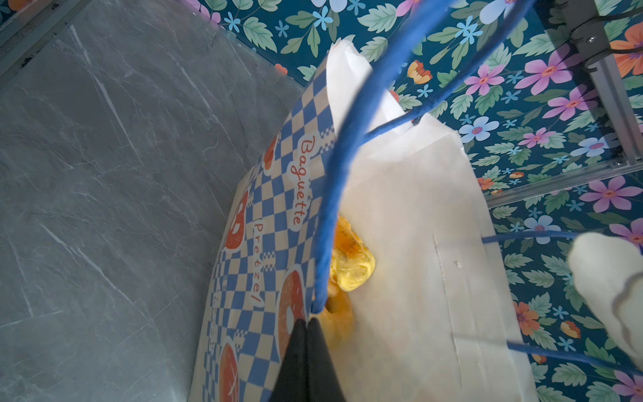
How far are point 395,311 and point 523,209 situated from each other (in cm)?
86.2

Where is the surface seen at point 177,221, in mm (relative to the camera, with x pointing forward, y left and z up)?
(306, 182, -24)

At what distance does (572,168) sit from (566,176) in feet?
0.096

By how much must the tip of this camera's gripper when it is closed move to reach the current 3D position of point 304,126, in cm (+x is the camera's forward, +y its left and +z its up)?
(3.1, 0.3, 9.1)

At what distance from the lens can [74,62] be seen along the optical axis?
29.5 centimetres

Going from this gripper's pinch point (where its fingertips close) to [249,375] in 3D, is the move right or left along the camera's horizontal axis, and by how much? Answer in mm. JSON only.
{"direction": "left", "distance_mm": 35}

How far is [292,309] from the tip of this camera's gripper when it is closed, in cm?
1.3

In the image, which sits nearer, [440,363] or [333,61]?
[333,61]

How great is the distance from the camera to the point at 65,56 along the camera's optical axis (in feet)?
0.957

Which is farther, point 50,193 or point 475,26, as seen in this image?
point 475,26

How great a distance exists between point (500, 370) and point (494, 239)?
0.090 meters

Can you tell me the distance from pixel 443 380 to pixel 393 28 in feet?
1.703

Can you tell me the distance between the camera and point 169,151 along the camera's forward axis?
0.327 meters

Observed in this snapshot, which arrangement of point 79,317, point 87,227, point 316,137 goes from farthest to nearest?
point 87,227 → point 79,317 → point 316,137

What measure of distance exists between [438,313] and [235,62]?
0.503 m

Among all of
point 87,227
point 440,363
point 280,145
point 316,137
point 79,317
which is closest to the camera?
point 316,137

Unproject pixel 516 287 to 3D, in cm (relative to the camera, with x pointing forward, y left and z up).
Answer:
(73.6, -68.1, -26.3)

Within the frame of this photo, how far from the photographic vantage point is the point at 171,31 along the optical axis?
38.7 centimetres

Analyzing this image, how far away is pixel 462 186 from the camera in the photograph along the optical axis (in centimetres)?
20.0

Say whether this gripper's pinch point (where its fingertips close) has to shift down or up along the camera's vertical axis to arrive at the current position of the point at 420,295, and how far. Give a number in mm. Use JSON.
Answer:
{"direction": "down", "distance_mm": 35}

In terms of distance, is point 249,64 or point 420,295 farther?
point 249,64

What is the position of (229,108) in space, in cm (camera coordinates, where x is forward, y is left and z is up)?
(40.5, 14.7, 16.0)

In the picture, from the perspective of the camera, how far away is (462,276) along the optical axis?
192 millimetres

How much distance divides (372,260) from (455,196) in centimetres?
11.0

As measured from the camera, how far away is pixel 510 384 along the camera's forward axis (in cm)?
15.9

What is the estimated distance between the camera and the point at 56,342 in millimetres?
217

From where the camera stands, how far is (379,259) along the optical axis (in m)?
0.266
